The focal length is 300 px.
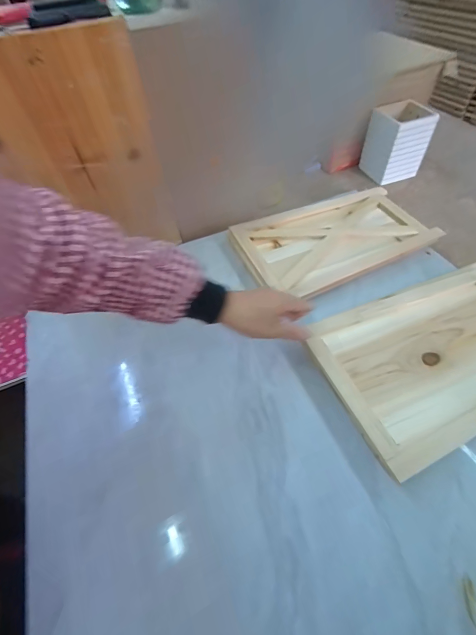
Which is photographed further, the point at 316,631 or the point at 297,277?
the point at 297,277

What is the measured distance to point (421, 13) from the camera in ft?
3.588

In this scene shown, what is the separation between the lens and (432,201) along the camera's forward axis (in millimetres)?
747

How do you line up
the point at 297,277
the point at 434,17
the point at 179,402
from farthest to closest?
the point at 434,17 → the point at 297,277 → the point at 179,402

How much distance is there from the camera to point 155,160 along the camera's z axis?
1.783ft

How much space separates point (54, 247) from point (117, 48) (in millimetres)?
342

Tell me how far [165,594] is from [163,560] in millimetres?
30

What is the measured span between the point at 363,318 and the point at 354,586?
13.56 inches

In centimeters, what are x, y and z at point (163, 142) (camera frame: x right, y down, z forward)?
(-13.2, -30.8, 52.9)

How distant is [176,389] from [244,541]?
217 millimetres

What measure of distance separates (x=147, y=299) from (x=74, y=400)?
263 mm

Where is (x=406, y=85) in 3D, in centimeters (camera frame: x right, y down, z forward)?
(41.3, -56.8, 73.7)

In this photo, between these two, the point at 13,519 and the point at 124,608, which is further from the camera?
the point at 13,519

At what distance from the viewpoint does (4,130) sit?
0.425m

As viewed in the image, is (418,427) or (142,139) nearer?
(418,427)

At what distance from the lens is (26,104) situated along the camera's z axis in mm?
411

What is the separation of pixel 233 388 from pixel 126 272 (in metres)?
0.252

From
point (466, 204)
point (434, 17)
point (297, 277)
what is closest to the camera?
point (297, 277)

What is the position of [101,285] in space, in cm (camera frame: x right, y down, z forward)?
(-13.0, -3.0, 28.8)

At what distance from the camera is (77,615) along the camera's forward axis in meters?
0.318

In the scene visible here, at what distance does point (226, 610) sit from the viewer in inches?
12.51

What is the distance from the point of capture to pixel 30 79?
395mm

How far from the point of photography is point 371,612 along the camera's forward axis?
319 millimetres
